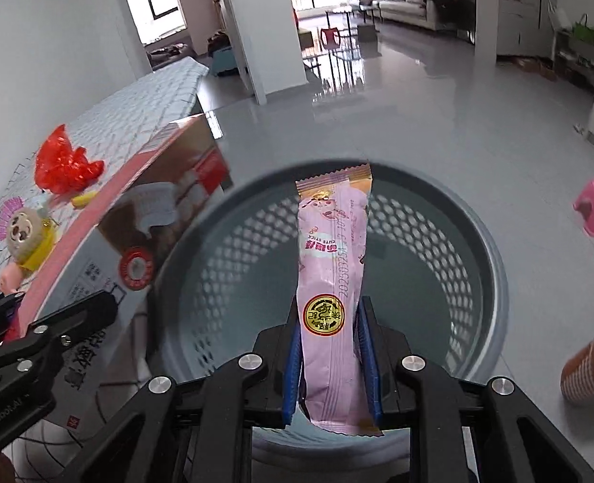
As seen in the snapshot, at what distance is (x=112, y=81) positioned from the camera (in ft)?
5.473

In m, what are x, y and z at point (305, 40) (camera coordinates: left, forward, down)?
(-0.034, 2.745, -2.255)

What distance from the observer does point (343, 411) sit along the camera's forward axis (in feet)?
0.295

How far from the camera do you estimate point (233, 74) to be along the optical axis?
308.6cm

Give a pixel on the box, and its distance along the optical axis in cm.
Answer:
(138, 238), 14.5 cm

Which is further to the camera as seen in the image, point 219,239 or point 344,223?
point 219,239

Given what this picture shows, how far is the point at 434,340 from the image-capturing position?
250 millimetres

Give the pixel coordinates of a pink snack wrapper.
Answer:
(330, 257)

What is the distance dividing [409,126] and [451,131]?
26.1 centimetres

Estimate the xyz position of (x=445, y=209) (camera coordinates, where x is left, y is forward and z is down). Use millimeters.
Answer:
(-124, 224, -27)

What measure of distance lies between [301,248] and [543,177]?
1.641 metres

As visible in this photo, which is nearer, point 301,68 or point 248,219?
point 248,219

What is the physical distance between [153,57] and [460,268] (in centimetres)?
438.5

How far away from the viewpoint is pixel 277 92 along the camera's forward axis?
2.243 m

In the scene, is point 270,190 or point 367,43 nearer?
point 270,190

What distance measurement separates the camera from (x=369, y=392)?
7.5 centimetres

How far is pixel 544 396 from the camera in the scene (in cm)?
57.6

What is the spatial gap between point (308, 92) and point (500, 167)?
1.600 metres

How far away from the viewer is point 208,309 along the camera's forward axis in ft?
0.875
